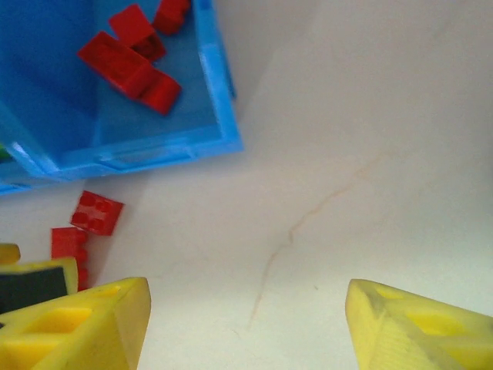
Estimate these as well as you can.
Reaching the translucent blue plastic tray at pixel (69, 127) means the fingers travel 14.9 cm left, 0.3 cm up and 17.4 cm forward.
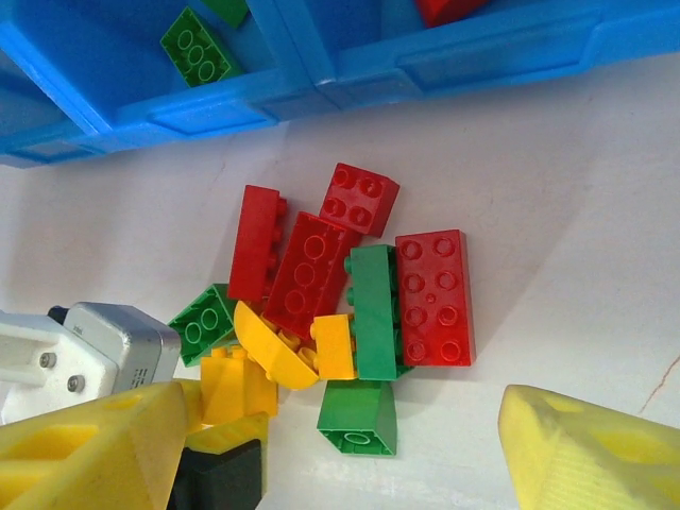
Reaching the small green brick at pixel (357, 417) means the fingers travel 0.7 cm right, 8.7 cm down and 7.5 cm forward.
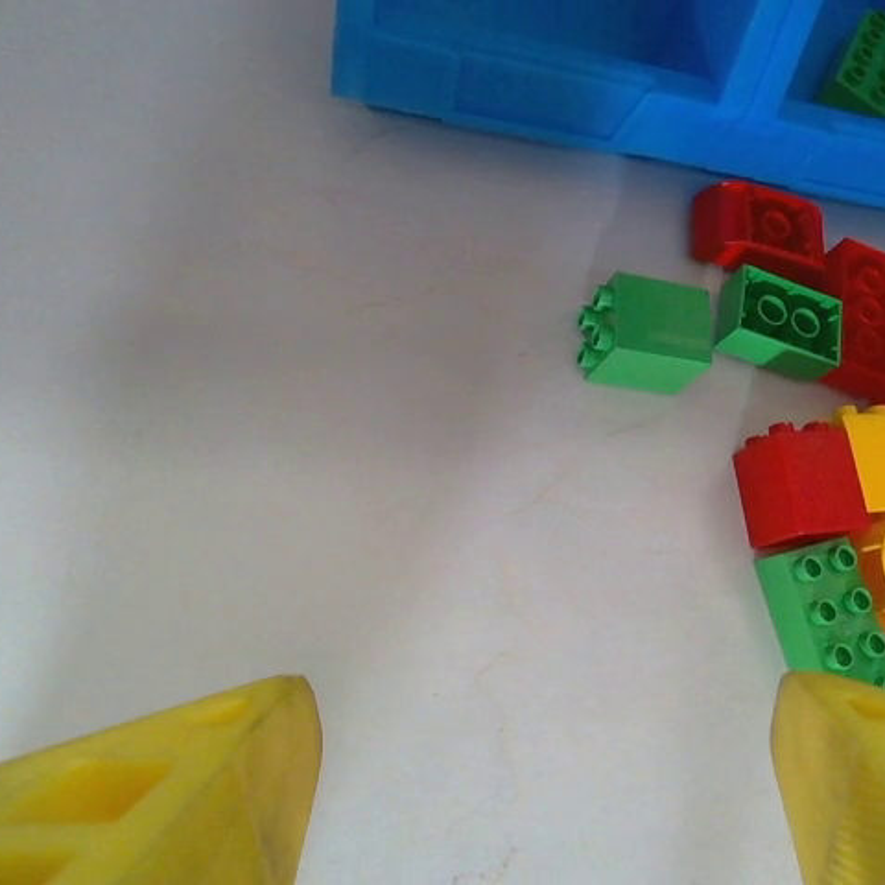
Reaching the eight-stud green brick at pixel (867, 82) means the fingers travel 16.2 cm right, 7.8 cm up and 33.1 cm forward.
